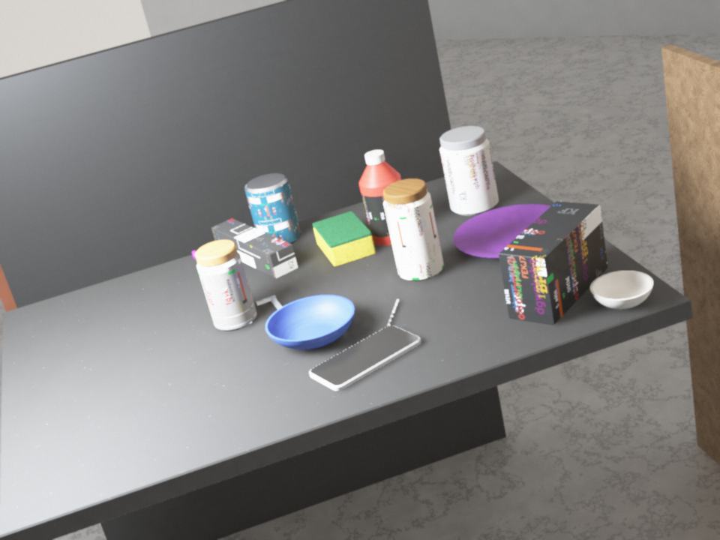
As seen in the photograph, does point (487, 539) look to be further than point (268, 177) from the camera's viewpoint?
Yes

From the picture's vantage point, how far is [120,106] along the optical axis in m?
2.078

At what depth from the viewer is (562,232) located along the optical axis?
148.1 cm

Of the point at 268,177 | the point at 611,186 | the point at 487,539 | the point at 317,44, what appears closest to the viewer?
the point at 268,177

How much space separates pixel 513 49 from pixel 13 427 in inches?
171.03

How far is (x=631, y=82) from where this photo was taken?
467.2 centimetres

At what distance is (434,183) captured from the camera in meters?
1.998

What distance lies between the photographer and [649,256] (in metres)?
3.270

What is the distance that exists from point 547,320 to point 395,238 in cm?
28.3

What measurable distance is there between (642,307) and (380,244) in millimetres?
490

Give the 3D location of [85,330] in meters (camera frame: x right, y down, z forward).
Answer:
(-0.433, 0.095, 1.750)

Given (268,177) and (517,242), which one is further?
(268,177)

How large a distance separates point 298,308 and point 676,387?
135.8cm

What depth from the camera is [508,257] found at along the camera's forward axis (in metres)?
1.459

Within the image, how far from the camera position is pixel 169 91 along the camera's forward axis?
209.4 centimetres

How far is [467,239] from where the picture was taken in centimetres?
173.2

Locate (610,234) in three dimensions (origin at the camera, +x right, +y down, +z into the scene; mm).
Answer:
(776, -111, 3449)

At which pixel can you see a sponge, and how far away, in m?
(343, 238), 1.764 m
